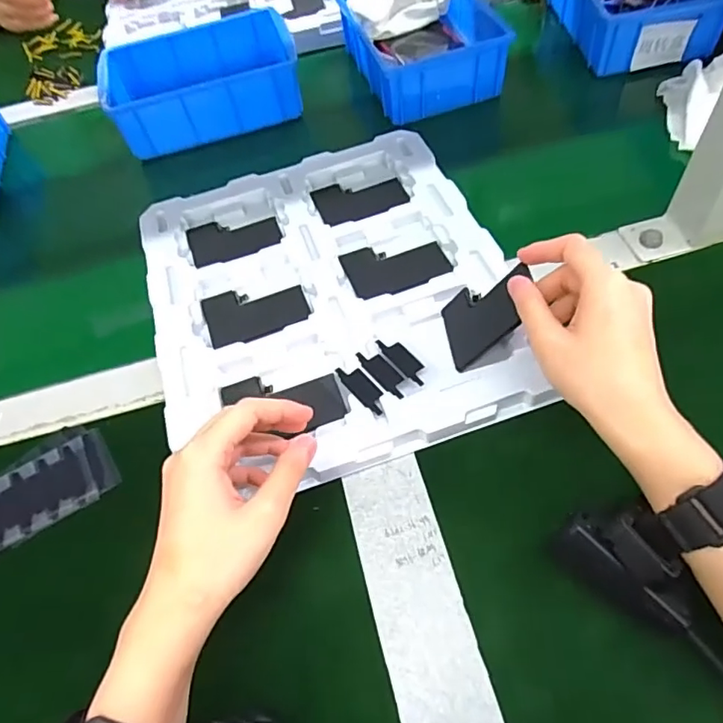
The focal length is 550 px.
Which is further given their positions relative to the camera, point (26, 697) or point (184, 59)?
point (184, 59)

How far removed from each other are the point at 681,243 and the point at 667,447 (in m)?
0.229

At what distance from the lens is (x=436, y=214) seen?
45.9 cm

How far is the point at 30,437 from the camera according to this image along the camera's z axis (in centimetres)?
40.1

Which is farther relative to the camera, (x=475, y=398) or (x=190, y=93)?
(x=190, y=93)

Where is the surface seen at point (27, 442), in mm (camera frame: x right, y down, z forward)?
(-245, 59, 400)

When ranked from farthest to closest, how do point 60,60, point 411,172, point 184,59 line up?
point 60,60 > point 184,59 > point 411,172

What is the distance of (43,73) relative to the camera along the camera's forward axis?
2.296 feet

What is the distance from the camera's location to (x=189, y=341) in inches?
16.23

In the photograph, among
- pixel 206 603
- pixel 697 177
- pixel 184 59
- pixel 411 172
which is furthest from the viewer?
pixel 184 59

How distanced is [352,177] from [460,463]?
0.296 m

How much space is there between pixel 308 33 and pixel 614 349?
21.83 inches

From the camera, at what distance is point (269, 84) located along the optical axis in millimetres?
550

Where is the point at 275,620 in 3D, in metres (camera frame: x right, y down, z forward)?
(-0.048, 0.144, 0.303)

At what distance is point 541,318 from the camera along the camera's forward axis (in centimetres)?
30.9

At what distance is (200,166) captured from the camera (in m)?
0.607

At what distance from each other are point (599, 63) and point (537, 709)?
577 millimetres

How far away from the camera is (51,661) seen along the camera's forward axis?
33.6 cm

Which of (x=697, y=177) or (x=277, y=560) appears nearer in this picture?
(x=277, y=560)

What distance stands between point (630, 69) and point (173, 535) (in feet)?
1.995

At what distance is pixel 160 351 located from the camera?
1.344 feet

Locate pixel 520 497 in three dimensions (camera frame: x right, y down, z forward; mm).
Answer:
(95, 82, 328)

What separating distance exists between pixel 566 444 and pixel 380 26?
0.497 metres
